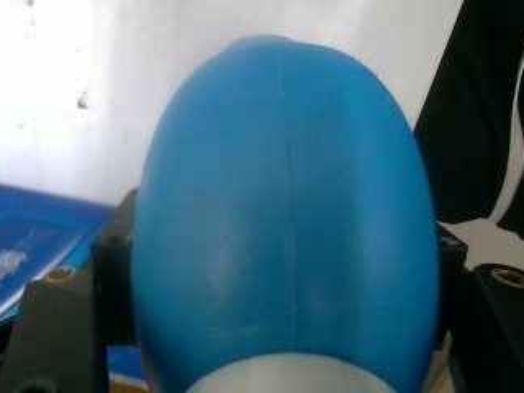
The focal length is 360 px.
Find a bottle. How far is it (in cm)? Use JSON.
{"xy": [284, 221], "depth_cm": 6.2}
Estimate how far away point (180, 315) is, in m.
0.063
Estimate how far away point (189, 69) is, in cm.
26.2
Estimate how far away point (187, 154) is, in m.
0.070
